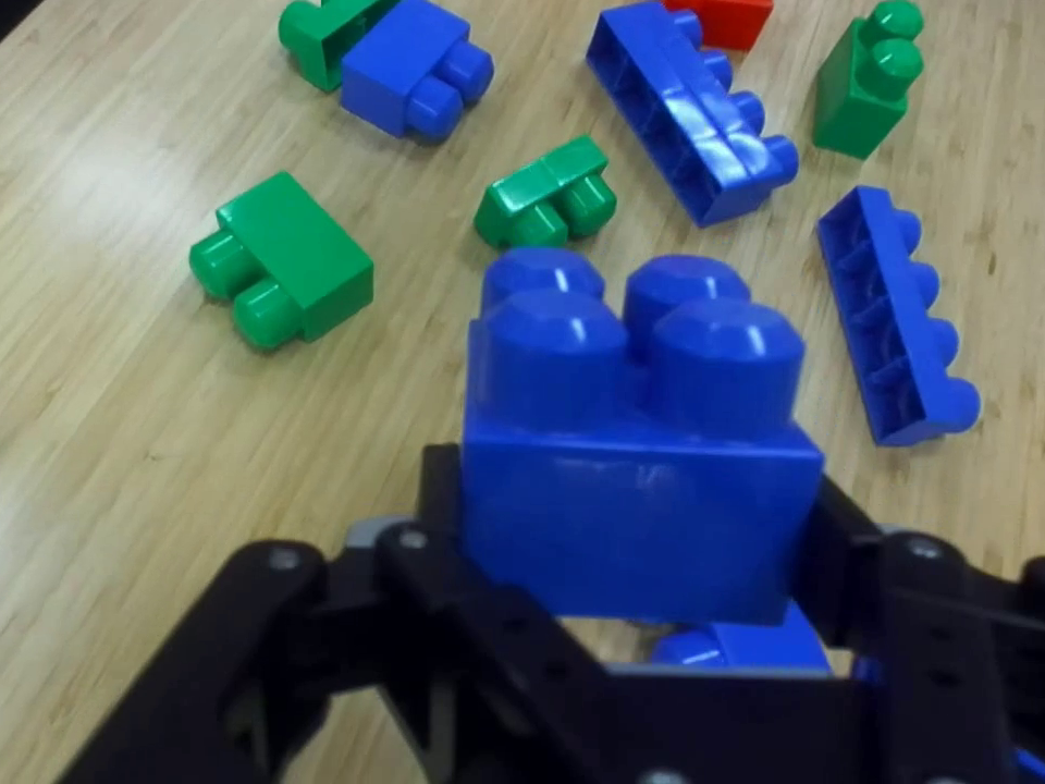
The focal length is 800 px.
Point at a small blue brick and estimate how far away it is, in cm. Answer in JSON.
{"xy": [920, 404], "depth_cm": 34.0}
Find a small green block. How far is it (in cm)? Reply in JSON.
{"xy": [872, 66], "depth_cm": 39.9}
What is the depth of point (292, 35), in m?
0.386
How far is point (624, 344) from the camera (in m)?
0.142
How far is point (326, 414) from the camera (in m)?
0.332
